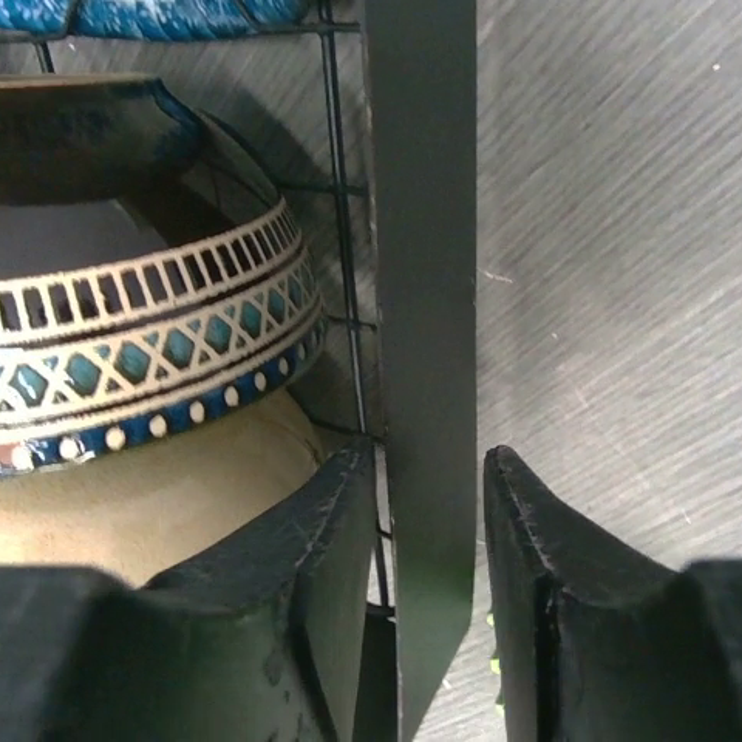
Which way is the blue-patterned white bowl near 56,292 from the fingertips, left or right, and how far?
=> 6.0 cm to the left
